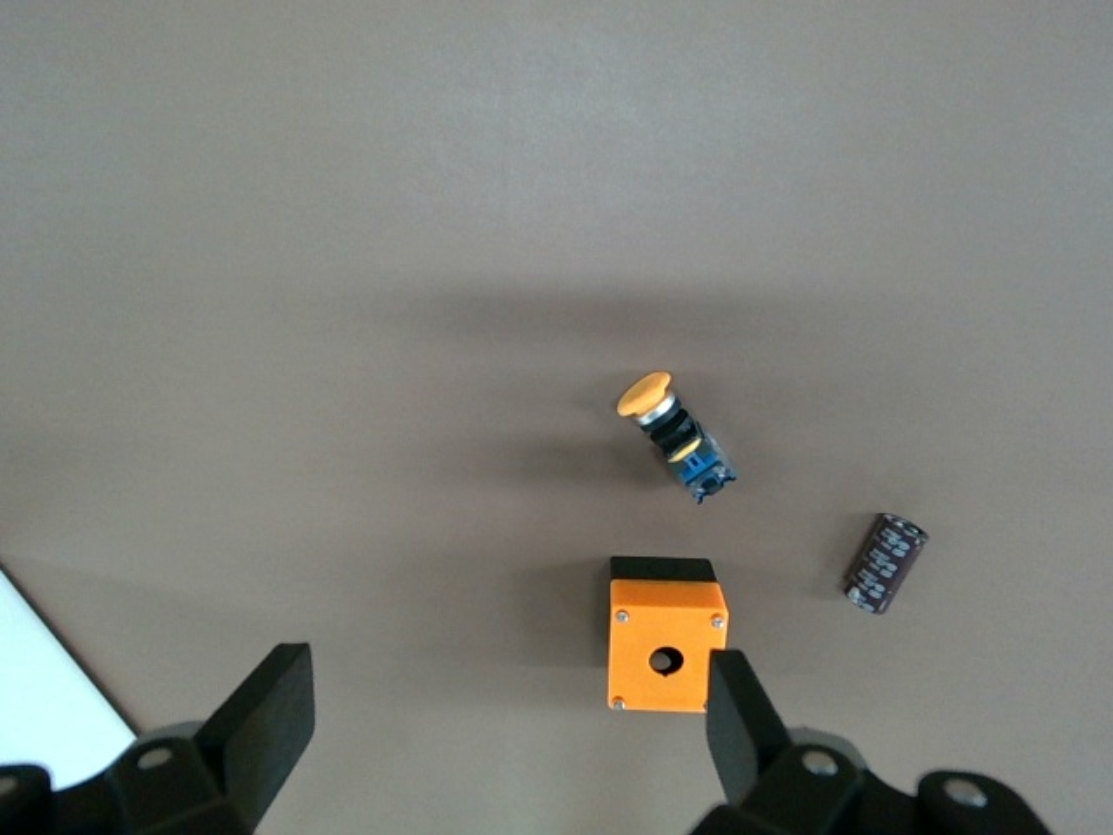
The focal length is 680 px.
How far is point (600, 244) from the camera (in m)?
0.404
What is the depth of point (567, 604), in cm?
48.3
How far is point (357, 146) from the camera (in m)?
0.394
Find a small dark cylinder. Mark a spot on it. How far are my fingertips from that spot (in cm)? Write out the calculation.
Where the fingertips would meet: at (516, 665), depth ≈ 16.4 cm
Small dark cylinder: at (886, 562), depth ≈ 43.4 cm
Ahead = object depth − fingertip depth = 43.4 − 16.4 = 27.0 cm
Right of the fingertips ≈ 22.2 cm
Down from the fingertips ≈ 3.3 cm
Distance = √(ahead² + right² + down²) = √(27.0² + 22.2² + 3.3²) = 35.1 cm
